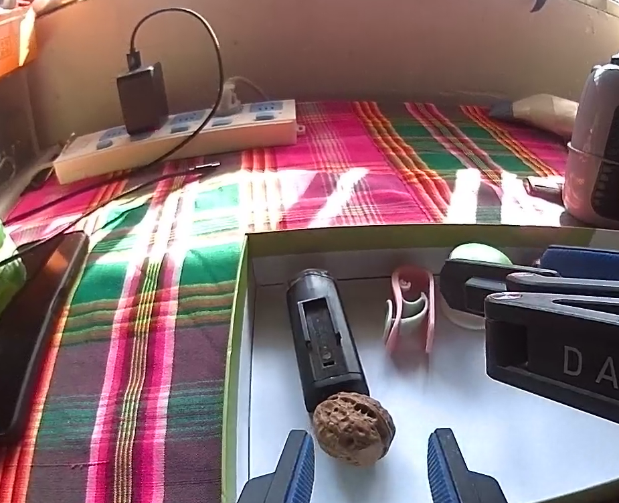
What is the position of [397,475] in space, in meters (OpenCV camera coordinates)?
(0.032, 0.083, 0.135)

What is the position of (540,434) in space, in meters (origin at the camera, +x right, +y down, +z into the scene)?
(0.097, 0.075, 0.142)

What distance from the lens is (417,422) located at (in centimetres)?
15.3

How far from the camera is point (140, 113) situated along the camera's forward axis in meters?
0.37

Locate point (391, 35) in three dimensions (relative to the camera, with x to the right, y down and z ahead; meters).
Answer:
(0.093, -0.285, 0.479)

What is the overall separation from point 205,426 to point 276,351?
0.05 m

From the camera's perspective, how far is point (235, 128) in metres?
0.37

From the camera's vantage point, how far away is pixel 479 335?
0.614ft

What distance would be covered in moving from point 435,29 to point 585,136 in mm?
315

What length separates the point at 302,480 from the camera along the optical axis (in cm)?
9.3

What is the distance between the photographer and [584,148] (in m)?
0.24

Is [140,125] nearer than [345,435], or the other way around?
[345,435]

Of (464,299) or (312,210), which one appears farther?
(312,210)

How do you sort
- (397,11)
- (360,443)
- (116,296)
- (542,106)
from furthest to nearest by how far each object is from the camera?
(397,11)
(542,106)
(116,296)
(360,443)

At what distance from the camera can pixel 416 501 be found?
126 millimetres

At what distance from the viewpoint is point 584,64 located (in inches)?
19.11

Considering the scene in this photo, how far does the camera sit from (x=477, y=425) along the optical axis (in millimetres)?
149

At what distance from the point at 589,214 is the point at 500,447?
21.1 cm

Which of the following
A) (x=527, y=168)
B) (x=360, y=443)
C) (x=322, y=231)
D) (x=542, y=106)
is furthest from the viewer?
(x=542, y=106)

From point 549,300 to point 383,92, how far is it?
1.657 feet

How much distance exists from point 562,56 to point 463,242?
49.1cm

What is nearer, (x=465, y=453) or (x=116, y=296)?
(x=465, y=453)

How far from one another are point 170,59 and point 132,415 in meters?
0.46
